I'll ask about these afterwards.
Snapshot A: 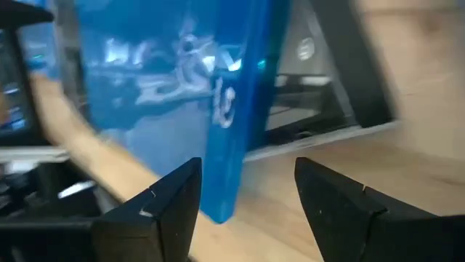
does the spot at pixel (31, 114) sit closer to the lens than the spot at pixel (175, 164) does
No.

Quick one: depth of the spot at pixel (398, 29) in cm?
About 7.8 centimetres.

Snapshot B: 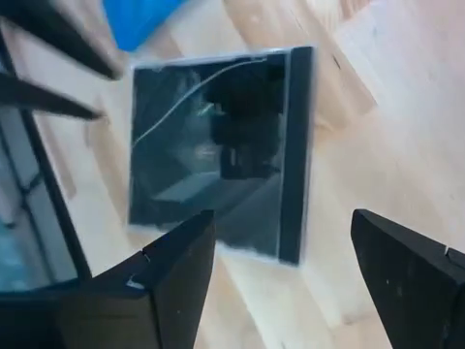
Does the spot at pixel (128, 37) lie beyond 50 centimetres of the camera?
No.

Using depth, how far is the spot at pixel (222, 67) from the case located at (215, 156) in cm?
I get 5.9 centimetres.

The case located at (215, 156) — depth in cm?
21.3 centimetres from the camera.

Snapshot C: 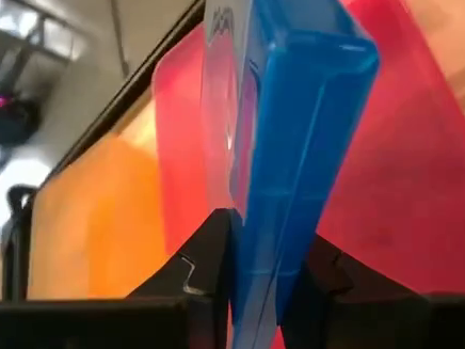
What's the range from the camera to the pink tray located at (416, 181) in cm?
Roughly 20.9 centimetres.

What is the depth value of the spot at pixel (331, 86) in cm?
That's 4.9 centimetres.

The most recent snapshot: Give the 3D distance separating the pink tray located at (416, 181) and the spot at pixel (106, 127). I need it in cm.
It comes to 39.2 centimetres.

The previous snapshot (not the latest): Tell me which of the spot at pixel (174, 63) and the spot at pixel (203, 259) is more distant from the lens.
It would be the spot at pixel (174, 63).

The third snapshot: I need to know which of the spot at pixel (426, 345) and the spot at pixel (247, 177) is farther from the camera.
It's the spot at pixel (247, 177).

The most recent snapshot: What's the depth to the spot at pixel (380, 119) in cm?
Roughly 23.2 centimetres from the viewpoint.

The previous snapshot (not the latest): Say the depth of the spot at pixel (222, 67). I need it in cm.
I'd say 20.8 centimetres.

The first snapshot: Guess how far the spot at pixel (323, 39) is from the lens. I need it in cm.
Approximately 9.4 centimetres.

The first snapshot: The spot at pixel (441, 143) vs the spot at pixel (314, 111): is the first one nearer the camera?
Yes.

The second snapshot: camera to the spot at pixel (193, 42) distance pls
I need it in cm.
22.0 centimetres or so.

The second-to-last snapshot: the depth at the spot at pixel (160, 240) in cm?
It's 8.2 centimetres away.

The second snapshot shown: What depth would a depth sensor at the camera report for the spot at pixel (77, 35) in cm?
16.4 centimetres or so.

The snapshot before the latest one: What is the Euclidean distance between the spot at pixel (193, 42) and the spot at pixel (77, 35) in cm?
Around 7.8 centimetres.

